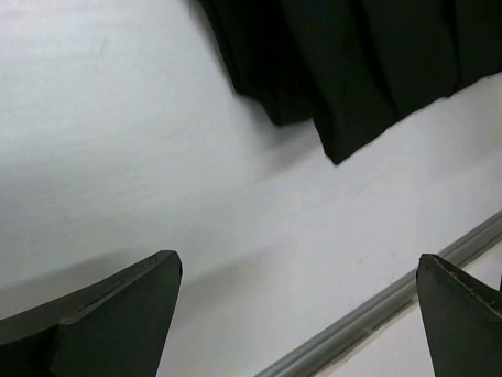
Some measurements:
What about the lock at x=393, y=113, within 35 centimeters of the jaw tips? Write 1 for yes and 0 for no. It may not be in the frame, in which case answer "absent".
absent
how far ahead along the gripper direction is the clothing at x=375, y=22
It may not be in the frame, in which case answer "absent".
Around 14.3 centimeters.
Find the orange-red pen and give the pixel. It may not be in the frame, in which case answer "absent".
absent
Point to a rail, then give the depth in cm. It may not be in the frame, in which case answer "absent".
x=331, y=343, 30.8 centimeters
